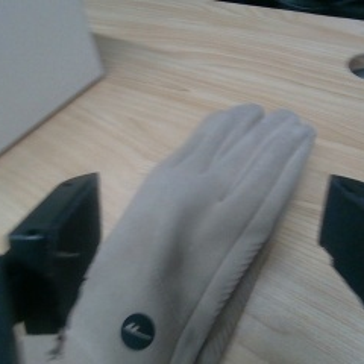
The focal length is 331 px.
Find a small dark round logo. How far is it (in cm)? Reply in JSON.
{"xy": [137, 332], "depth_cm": 15.6}
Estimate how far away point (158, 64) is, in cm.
35.2
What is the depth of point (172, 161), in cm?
23.8
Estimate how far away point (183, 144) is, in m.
0.25
